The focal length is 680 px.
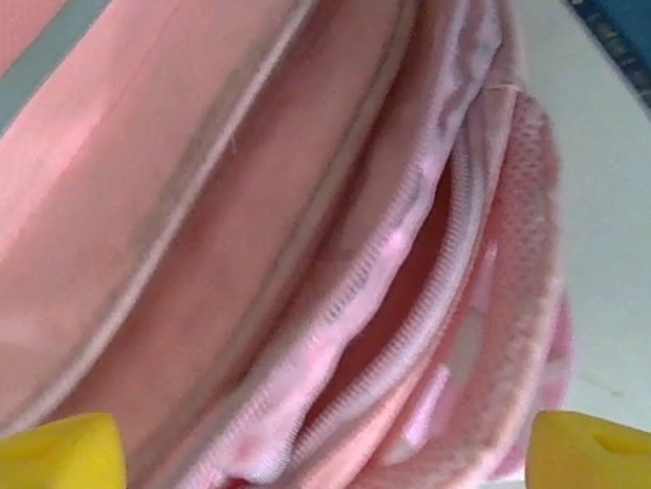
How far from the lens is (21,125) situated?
179 mm

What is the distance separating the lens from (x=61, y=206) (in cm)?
17.6

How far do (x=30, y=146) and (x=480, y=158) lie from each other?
0.396 feet

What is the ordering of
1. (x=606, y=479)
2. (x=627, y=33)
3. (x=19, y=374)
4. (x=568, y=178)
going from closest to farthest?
(x=606, y=479)
(x=627, y=33)
(x=19, y=374)
(x=568, y=178)

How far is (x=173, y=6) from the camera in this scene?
0.190 m

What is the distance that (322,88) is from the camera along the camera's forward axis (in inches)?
7.44

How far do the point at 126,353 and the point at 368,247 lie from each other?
7.0 centimetres

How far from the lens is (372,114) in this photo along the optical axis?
0.600 ft

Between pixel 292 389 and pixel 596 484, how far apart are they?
0.085 meters

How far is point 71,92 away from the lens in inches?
7.15

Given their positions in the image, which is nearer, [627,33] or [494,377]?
[627,33]

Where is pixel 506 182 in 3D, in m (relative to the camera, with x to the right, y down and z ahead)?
(0.051, -0.018, 0.193)

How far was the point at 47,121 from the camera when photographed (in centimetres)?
18.0

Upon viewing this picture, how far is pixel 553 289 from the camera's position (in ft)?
0.601

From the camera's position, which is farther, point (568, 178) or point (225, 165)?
point (568, 178)

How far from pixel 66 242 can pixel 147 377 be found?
0.133ft

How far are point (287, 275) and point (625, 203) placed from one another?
0.506 ft

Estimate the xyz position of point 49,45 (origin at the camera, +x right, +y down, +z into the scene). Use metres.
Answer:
(-0.076, -0.055, 0.182)

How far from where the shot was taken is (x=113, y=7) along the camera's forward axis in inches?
7.30

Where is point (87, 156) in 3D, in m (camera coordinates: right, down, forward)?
(-0.064, -0.024, 0.179)

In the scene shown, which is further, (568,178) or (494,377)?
(568,178)

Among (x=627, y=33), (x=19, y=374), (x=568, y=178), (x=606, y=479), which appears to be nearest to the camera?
(x=606, y=479)

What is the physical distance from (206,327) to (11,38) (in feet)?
0.340
